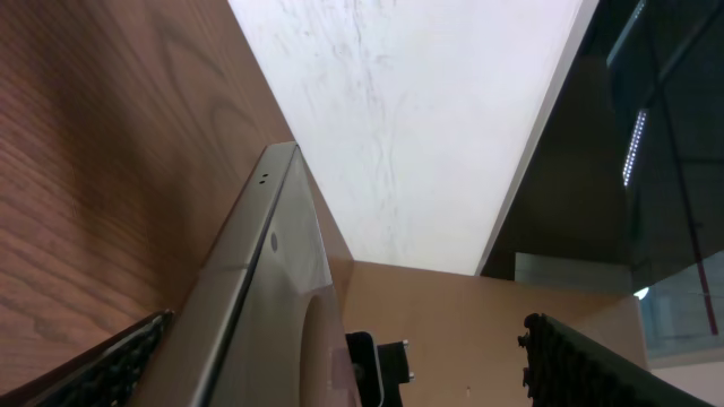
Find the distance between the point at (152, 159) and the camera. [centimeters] around 32.2 cm
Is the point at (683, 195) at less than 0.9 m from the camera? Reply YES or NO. YES
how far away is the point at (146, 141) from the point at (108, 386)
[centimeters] around 29.9 cm
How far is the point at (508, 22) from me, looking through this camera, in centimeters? around 36.1 cm
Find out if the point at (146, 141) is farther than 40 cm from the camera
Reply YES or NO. NO
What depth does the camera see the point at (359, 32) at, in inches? around 15.8 in
